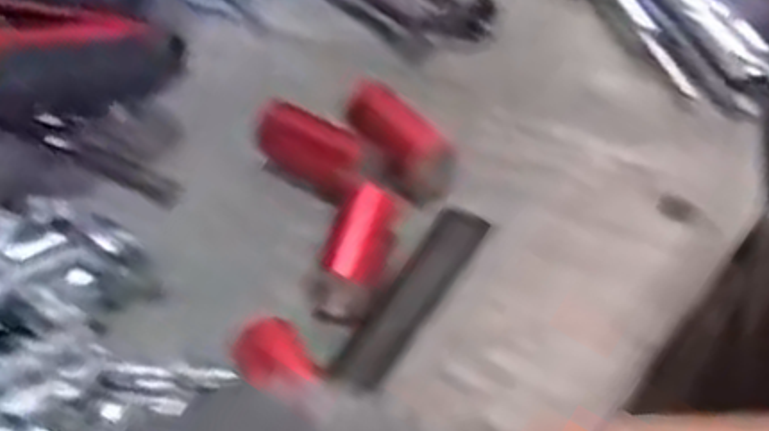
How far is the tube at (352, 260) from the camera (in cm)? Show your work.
Edges: (383, 184), (329, 323)
Actual span: about 7.0 cm
Span in the image = sqrt((383 - 329)^2 + (323 - 184)^2) = 149 px
Focal length: about 1340 px
Distance from the camera = focal length * actual span / span in the image = 1340 * 7.0 / 149 = 63.0 cm
